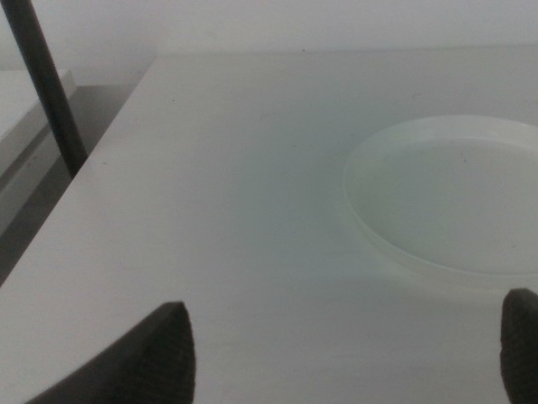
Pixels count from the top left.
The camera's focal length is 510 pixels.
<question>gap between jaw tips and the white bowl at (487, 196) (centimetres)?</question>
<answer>27.6 centimeters</answer>
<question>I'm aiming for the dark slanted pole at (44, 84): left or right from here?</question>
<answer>left</answer>
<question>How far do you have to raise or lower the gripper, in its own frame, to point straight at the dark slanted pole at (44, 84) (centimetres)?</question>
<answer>up by 1.8 centimeters</answer>
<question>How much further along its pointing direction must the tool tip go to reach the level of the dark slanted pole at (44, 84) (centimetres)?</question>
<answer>29.0 centimeters</answer>
